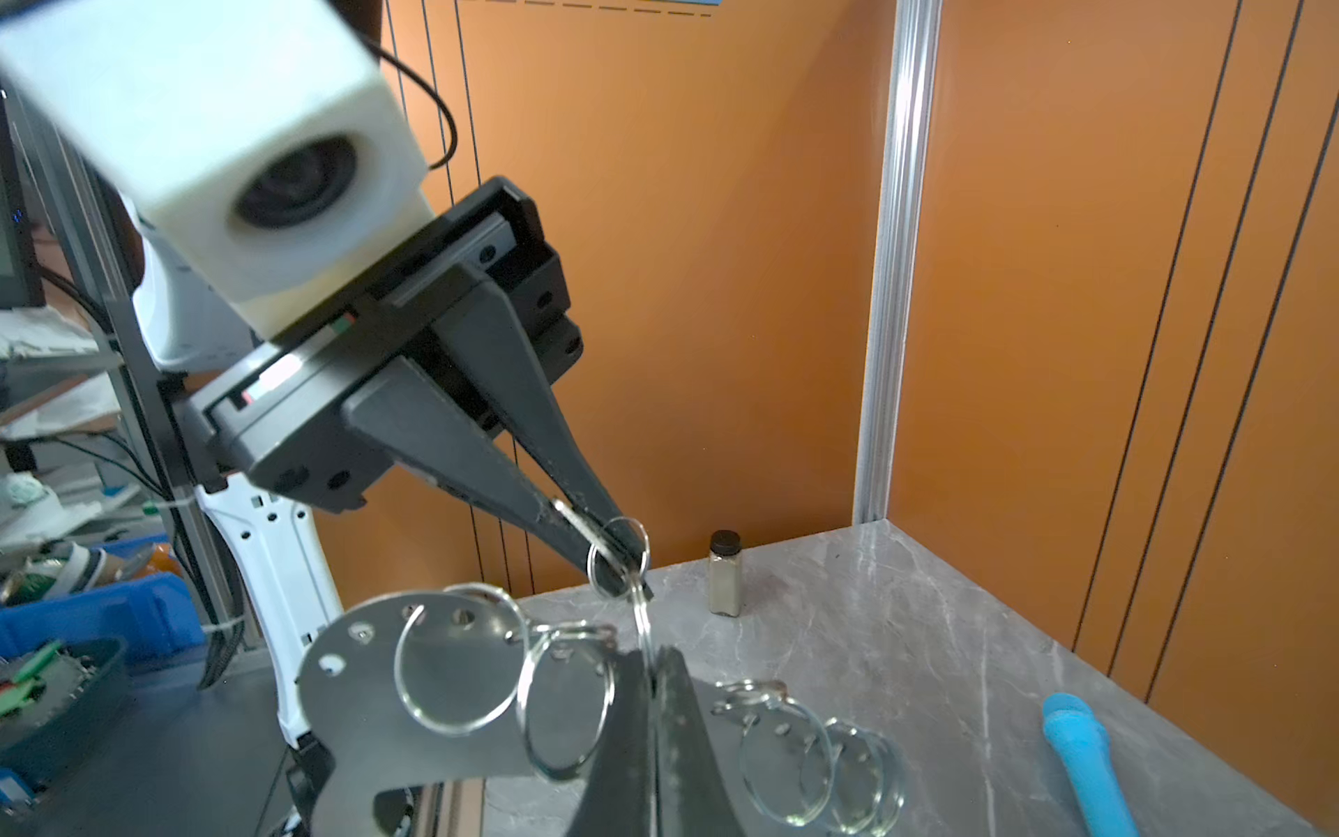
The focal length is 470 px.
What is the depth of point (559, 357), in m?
0.180
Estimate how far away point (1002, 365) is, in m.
0.632
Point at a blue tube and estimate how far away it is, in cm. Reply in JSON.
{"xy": [1076, 734], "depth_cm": 44.5}
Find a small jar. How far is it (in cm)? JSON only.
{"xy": [722, 562], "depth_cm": 64.6}
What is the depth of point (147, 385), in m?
0.328
